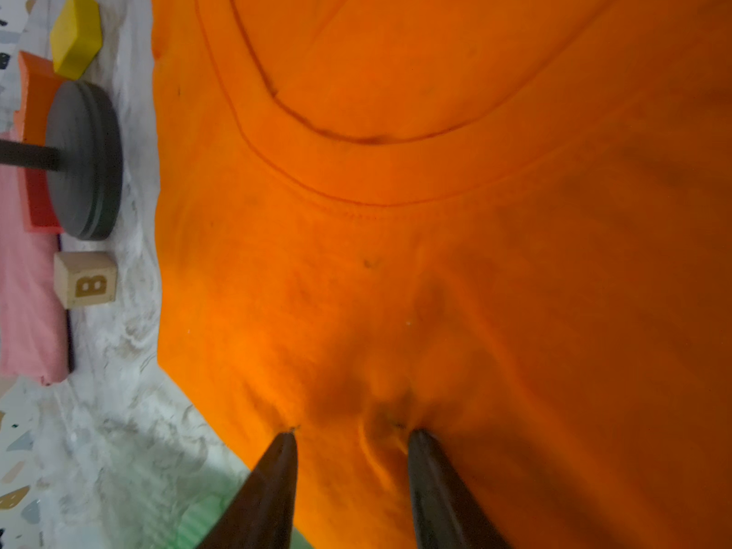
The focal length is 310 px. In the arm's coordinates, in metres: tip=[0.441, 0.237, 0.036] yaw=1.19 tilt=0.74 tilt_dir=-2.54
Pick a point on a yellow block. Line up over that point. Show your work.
Yellow block: pixel (77, 39)
Going straight down, the gripper lands at: (365, 440)
Gap right in the image ~ -0.236 m
Gap up in the image ~ 0.192 m
Image right, in the arm's axes = (cos(yaw), sin(yaw)) = (cos(1.19), sin(1.19)) = (0.372, 0.928)
Image up, in the arm's axes = (-sin(yaw), cos(yaw)) = (-0.928, 0.372)
Move = gap right * image right + gap up * image up = -0.236 * (0.372, 0.928) + 0.192 * (-0.928, 0.372) = (-0.266, -0.148) m
New position = tip + move = (0.441, 0.237) + (-0.266, -0.148) = (0.175, 0.089) m
Distance to move = sqrt((-0.266)**2 + (-0.148)**2) = 0.304 m
Already lined up (within 0.02 m)? 0.304 >= 0.02, so no
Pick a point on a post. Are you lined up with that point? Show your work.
Post: pixel (83, 158)
Going straight down, the gripper lands at: (365, 440)
Gap right in the image ~ -0.224 m
Gap up in the image ~ 0.114 m
Image right, in the arm's axes = (cos(yaw), sin(yaw)) = (cos(1.19), sin(1.19)) = (0.372, 0.928)
Image up, in the arm's axes = (-sin(yaw), cos(yaw)) = (-0.928, 0.372)
Move = gap right * image right + gap up * image up = -0.224 * (0.372, 0.928) + 0.114 * (-0.928, 0.372) = (-0.189, -0.165) m
New position = tip + move = (0.441, 0.237) + (-0.189, -0.165) = (0.252, 0.072) m
Distance to move = sqrt((-0.189)**2 + (-0.165)**2) = 0.251 m
Lined up (within 0.02 m)? 0.251 >= 0.02, so no
